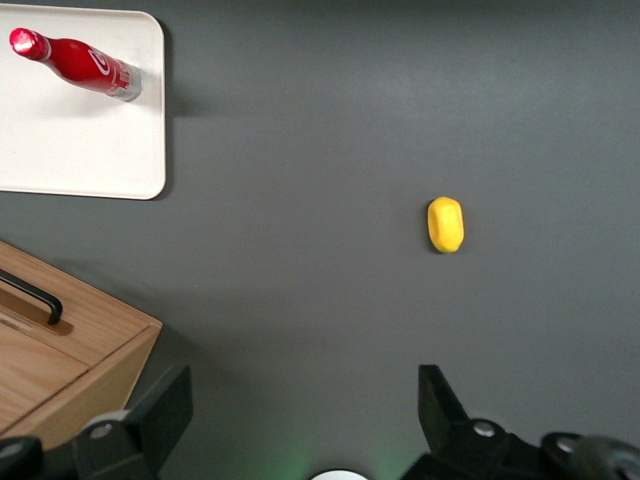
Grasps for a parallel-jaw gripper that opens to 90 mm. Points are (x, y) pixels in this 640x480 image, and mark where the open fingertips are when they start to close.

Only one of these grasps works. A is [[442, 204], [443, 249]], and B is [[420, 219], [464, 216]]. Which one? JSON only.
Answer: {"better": "B", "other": "finger_hits_object"}

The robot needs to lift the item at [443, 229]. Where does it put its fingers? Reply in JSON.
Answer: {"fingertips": [[421, 225], [464, 220]]}

